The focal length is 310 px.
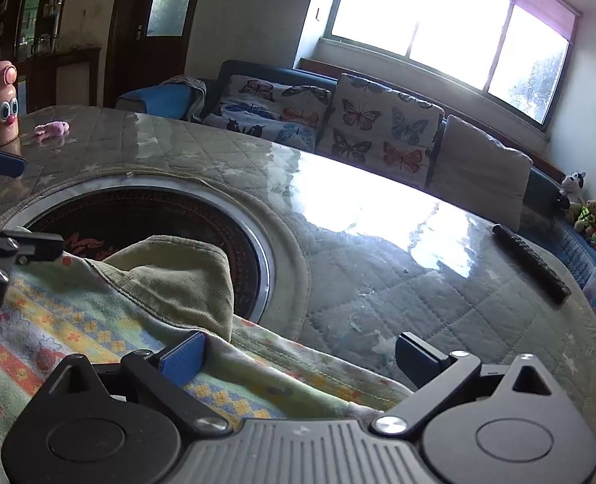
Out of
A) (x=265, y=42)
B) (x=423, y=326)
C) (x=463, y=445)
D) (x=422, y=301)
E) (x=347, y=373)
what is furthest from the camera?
(x=265, y=42)

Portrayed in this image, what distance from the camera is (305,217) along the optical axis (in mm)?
307

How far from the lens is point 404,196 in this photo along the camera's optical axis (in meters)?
0.42

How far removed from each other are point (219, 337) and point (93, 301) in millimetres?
77

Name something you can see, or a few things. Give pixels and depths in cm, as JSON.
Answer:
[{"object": "dark remote-like bar", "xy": [531, 264], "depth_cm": 34.7}, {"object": "garment", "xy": [94, 305], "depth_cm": 14.1}, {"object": "sofa", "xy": [341, 111], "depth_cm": 151.4}]

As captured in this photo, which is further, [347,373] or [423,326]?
[423,326]

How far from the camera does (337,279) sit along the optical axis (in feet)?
0.79

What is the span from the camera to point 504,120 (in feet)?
6.28

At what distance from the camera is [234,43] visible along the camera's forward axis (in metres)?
1.64

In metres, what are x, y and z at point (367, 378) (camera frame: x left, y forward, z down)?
(-0.040, 0.159, 0.077)

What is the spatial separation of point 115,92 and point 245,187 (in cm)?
263.8

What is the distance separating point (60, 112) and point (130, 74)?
2.17 metres

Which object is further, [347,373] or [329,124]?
[329,124]

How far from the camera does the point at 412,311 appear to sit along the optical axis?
0.23m

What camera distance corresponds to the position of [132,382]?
74 mm

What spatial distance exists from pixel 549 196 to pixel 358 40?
1827 mm

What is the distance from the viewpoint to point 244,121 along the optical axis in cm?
145.2

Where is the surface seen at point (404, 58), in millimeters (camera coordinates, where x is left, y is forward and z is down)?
(-829, 2016, -1467)
